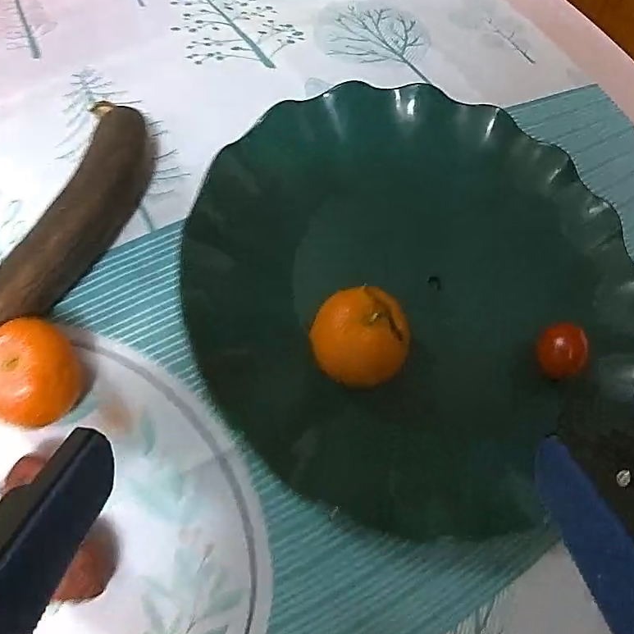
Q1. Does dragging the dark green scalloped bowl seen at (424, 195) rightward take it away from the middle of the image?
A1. yes

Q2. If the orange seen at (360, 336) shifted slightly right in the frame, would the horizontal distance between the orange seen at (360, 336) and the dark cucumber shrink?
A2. no

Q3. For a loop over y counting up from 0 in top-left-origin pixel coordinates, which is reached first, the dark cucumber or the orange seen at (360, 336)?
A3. the dark cucumber

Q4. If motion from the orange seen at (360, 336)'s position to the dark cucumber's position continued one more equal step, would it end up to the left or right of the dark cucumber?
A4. left

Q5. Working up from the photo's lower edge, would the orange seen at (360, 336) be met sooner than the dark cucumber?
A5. yes

